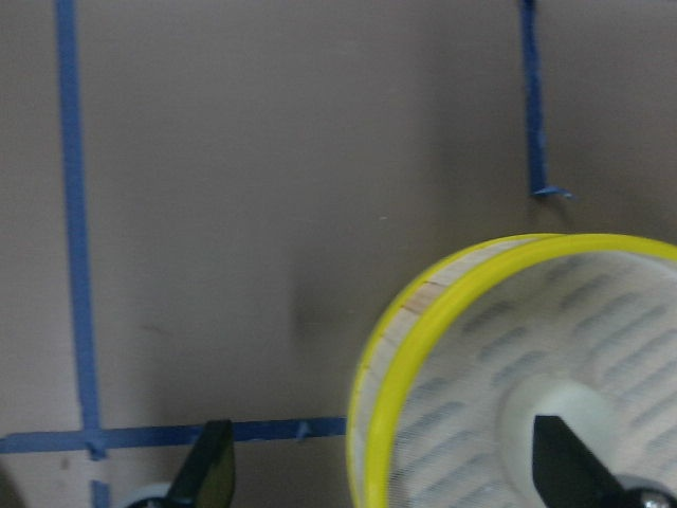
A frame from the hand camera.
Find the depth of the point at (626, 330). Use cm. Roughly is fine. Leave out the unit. 25
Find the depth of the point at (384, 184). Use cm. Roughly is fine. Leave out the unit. 27
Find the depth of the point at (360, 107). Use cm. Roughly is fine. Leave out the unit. 26
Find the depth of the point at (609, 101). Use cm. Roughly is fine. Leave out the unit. 28
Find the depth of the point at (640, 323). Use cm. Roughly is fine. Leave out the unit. 25
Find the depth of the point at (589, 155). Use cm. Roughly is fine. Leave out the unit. 28
